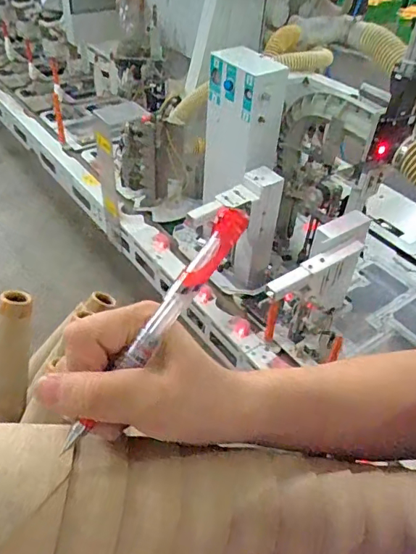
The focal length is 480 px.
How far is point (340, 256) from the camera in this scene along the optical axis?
112.8cm

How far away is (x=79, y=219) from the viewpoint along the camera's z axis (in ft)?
8.602

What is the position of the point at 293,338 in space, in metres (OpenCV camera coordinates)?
(0.223, 0.160, 1.241)

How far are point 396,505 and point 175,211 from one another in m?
1.519

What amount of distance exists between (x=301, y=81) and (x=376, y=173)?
14.84 inches

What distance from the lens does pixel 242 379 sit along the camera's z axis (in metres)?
0.274

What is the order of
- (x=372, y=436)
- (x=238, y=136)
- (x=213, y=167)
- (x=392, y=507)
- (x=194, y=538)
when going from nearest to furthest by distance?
(x=194, y=538) → (x=392, y=507) → (x=372, y=436) → (x=238, y=136) → (x=213, y=167)

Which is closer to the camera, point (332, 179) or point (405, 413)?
point (405, 413)

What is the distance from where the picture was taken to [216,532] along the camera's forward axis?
0.252 meters

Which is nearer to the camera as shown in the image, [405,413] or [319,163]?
[405,413]

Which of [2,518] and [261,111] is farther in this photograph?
[261,111]

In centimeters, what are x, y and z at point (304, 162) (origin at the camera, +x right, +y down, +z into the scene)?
(27.4, -32.6, 136.9)

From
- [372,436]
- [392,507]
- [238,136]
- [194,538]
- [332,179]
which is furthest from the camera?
[238,136]

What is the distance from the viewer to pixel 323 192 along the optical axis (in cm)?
130.5

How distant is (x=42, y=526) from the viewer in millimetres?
225

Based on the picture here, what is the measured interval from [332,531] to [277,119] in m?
1.226

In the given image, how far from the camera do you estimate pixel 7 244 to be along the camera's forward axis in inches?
83.62

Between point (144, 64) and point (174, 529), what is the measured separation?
1888 millimetres

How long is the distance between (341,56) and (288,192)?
58.0 cm

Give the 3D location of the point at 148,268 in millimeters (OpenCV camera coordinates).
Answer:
(-201, -30, 1637)

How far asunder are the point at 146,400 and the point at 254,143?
1310 mm

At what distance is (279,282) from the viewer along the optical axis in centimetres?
107.6

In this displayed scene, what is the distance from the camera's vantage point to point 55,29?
2.483 m
